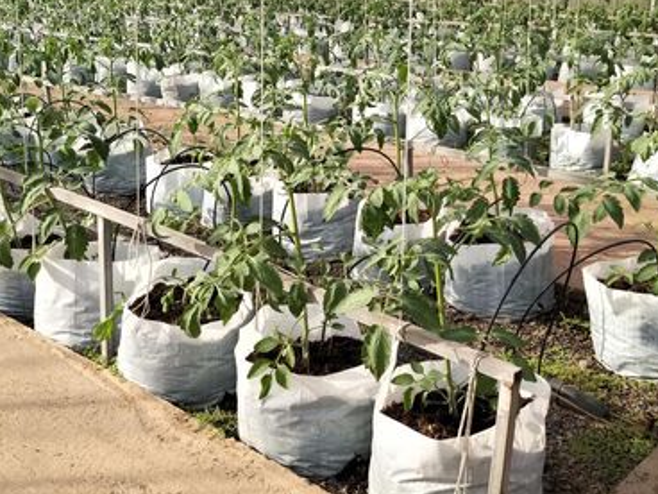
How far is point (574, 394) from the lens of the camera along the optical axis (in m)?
2.83

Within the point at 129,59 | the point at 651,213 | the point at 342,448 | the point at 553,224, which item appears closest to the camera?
the point at 342,448

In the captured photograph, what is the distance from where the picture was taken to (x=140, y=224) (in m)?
2.93

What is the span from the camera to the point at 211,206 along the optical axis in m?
4.33

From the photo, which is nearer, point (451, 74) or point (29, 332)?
point (29, 332)

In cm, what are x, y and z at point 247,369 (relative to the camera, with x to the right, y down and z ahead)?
(-21, 32, 251)

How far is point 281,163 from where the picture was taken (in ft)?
8.28

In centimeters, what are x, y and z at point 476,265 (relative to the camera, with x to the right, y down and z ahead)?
(53, 7, 343)

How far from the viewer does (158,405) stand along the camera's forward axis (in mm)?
2818

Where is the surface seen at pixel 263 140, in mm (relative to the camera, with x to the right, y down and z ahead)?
(-183, -299, 2670)

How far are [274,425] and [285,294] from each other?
41 cm

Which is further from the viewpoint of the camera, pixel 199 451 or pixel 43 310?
pixel 43 310

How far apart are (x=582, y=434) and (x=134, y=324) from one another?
1.34m

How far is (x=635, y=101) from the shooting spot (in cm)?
677

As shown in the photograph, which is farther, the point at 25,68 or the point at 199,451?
the point at 25,68

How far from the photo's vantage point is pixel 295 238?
8.78ft

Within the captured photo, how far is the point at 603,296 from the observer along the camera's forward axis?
304 centimetres

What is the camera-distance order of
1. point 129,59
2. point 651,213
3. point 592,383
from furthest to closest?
1. point 129,59
2. point 651,213
3. point 592,383

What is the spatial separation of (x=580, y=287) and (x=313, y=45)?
350cm

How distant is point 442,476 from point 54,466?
1050mm

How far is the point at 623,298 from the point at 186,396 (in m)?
1.38

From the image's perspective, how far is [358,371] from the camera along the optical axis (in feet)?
8.09

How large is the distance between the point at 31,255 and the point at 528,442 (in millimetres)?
1696
